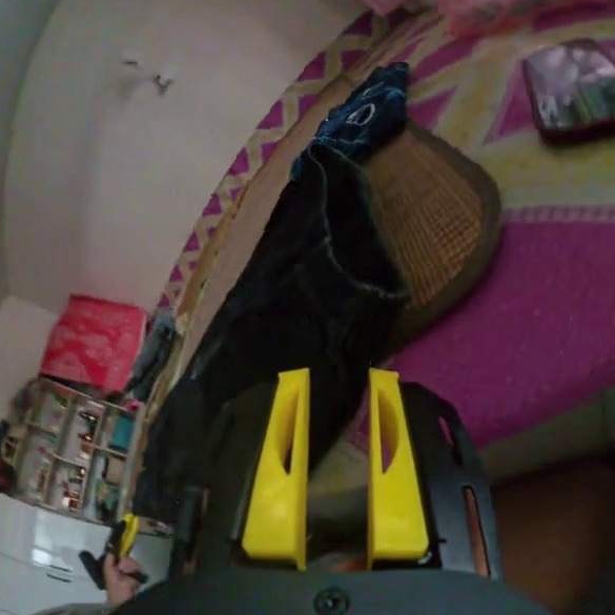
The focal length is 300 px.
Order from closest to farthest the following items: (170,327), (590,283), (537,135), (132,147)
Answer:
(590,283), (537,135), (170,327), (132,147)

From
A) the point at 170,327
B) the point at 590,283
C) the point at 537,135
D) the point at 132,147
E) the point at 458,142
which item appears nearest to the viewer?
the point at 590,283

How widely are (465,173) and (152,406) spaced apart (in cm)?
120.8

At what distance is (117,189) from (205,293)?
5.552 ft

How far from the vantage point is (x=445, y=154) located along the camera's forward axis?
0.887ft

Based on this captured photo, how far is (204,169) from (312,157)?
185.6 cm

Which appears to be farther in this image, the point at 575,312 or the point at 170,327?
the point at 170,327

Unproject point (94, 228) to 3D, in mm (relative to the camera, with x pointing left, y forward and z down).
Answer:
(1838, 2245, -762)

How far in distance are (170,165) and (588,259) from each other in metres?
2.392

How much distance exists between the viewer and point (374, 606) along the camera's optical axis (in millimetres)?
32

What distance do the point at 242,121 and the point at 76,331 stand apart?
2.381 metres

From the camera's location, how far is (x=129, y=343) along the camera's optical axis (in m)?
2.639

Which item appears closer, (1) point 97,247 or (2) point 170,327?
(2) point 170,327

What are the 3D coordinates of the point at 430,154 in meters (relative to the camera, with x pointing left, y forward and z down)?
(-0.127, 0.295, -0.174)

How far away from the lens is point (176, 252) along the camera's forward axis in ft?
8.114

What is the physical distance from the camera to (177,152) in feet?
6.277

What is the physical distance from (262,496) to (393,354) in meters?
0.181

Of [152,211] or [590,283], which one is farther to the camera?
[152,211]

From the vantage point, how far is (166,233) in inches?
92.50

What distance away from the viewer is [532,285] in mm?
154

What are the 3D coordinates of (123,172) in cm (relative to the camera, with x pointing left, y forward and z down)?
(137.9, 196.4, -106.6)

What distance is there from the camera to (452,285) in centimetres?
19.8

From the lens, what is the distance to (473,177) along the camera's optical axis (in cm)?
21.9
